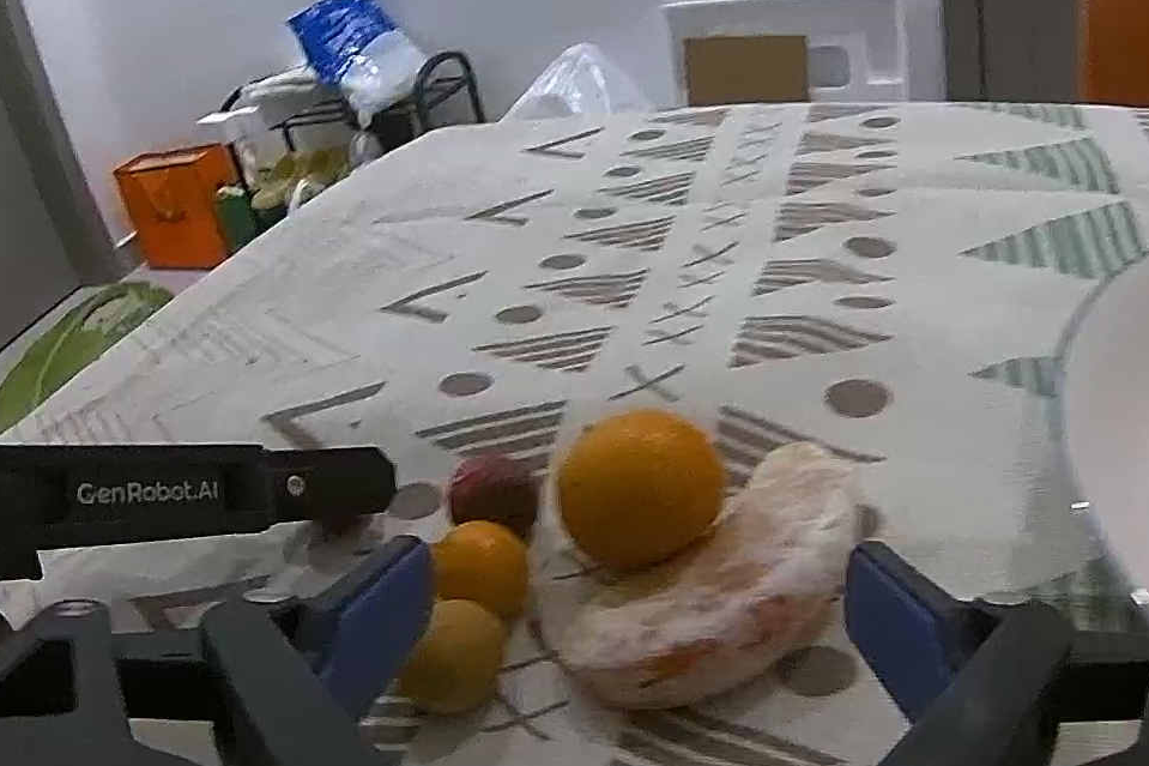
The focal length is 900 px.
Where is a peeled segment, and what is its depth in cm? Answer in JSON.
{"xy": [693, 626], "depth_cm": 18.0}
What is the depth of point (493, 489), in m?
0.228
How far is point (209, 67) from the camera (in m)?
2.125
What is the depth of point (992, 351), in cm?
25.6
